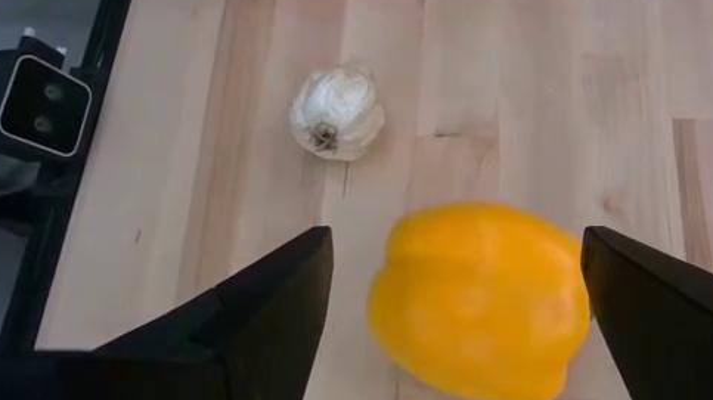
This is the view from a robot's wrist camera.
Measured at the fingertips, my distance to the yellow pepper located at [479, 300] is 0.06 m.
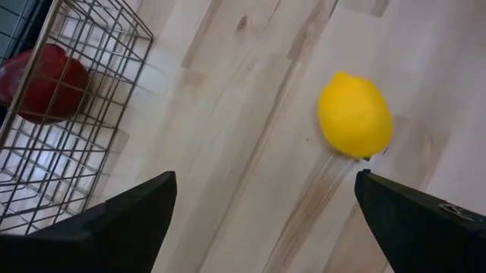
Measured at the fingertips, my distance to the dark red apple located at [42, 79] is 0.28 m.
